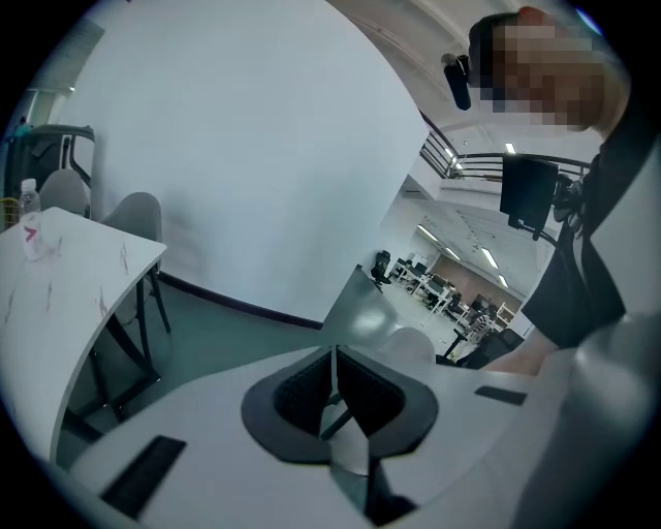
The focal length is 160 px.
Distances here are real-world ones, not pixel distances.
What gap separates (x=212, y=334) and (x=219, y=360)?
0.210 metres

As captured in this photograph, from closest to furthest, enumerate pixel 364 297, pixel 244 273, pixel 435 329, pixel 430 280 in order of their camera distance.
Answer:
pixel 244 273 < pixel 364 297 < pixel 435 329 < pixel 430 280

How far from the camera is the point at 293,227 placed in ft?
3.404

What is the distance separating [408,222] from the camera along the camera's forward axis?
401.9cm

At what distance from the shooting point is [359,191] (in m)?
1.023

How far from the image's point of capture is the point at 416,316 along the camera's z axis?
11.584 feet

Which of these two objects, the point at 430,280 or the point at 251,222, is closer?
the point at 251,222

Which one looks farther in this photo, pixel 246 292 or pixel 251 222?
pixel 246 292

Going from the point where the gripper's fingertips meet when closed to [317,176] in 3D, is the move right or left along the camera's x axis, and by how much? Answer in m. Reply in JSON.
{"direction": "left", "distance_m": 0.113}

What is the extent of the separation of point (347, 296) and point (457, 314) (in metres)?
4.317

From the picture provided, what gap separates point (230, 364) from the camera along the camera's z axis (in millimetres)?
791

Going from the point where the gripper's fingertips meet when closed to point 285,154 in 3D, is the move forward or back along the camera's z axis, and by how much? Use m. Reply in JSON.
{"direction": "forward", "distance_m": 0.709}

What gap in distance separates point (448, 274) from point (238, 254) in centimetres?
591.9

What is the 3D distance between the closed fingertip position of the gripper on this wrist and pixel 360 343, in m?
1.746

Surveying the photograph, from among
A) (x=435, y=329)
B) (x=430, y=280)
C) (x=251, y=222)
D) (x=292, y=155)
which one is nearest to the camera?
(x=292, y=155)

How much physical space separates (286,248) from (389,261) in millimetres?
3861

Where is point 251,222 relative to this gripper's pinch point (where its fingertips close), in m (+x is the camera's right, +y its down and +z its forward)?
(-0.562, -0.348, 0.847)

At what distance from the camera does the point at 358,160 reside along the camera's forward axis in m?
0.924

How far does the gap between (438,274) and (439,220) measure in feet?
6.973

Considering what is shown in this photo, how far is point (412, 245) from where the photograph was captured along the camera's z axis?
15.027 ft

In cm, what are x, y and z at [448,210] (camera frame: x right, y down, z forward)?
(251.5, -123.3, 286.2)

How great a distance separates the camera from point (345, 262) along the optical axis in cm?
124.8

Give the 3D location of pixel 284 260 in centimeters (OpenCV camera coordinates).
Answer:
(-36.7, -4.1, 112.8)

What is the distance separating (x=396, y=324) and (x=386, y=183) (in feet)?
7.254

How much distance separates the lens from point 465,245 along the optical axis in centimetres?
375.7

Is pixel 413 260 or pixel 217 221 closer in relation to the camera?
pixel 217 221

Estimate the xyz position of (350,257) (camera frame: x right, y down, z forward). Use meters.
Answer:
(0.134, -0.069, 1.238)
